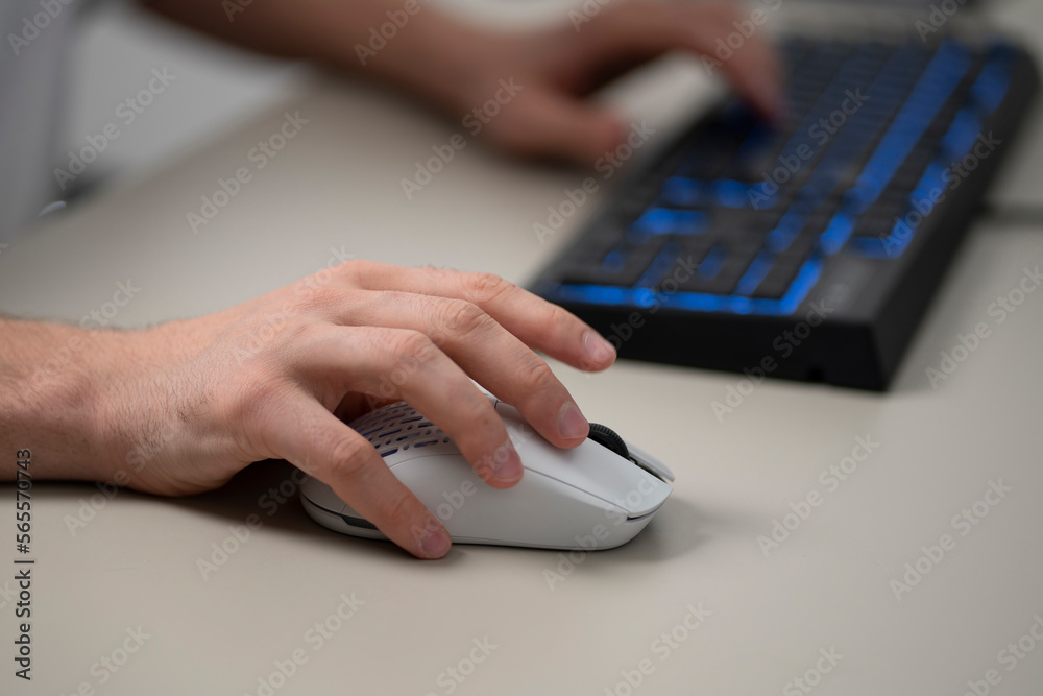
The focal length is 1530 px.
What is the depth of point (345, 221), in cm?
71.8
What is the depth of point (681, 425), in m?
0.562
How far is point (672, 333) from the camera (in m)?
0.595
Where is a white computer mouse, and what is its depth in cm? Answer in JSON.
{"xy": [519, 511], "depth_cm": 48.7}
